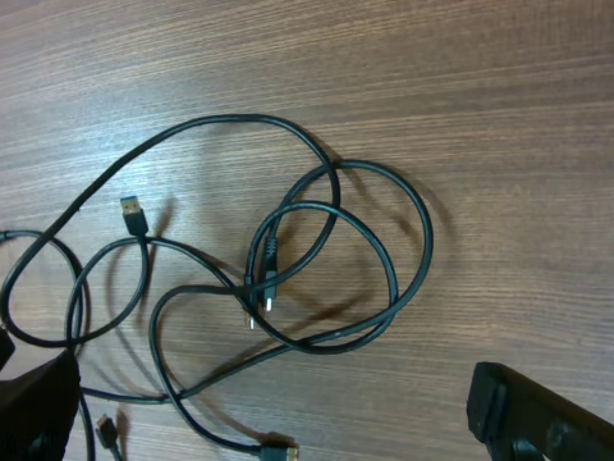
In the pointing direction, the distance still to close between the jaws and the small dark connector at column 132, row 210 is 243 millimeters.
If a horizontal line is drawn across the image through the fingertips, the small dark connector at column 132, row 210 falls above it.
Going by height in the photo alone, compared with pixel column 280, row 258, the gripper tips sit lower.
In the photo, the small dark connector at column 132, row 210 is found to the left of the gripper.
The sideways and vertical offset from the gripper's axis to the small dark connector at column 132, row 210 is 122 millimeters left and 56 millimeters down.
